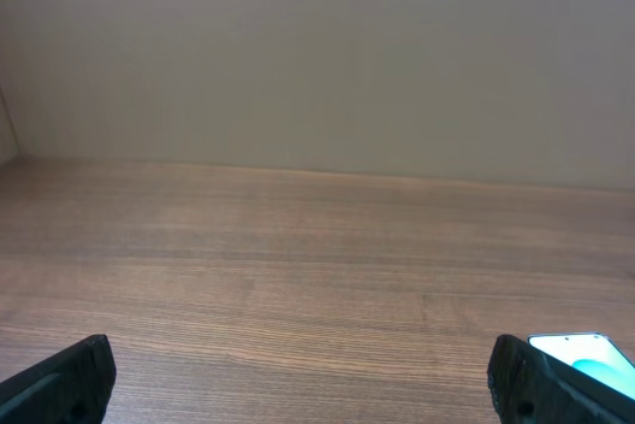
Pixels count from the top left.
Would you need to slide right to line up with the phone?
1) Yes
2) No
1
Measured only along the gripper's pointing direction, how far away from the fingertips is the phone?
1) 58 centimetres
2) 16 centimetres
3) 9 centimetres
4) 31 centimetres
2
